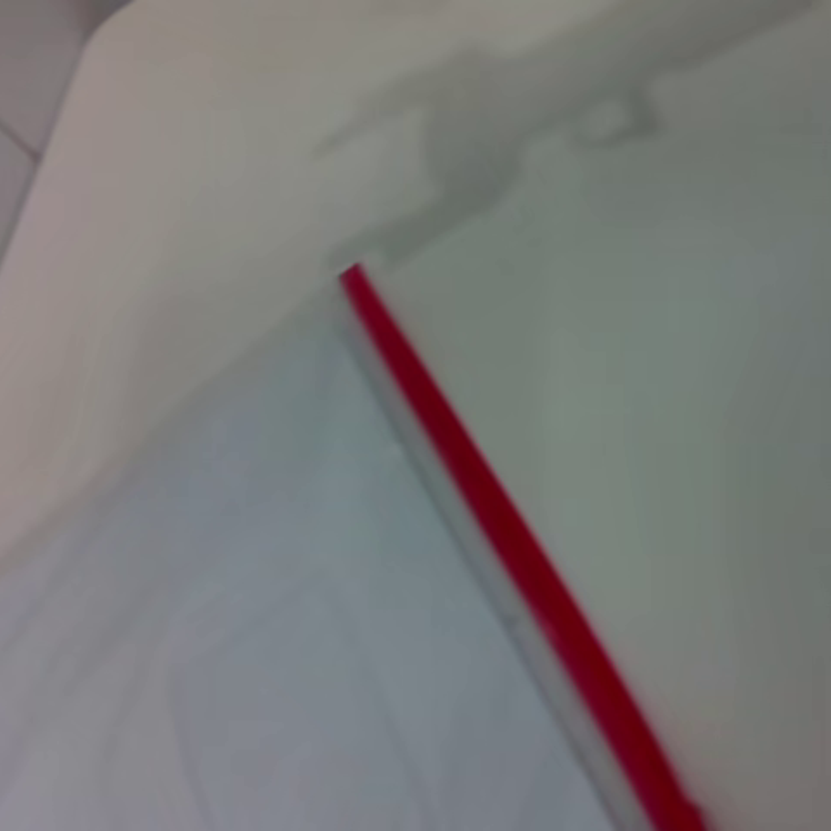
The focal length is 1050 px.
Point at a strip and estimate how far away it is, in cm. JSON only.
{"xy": [655, 779], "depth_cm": 24.6}
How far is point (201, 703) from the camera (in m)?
0.333
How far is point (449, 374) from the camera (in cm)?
33.8
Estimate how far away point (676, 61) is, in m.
0.361
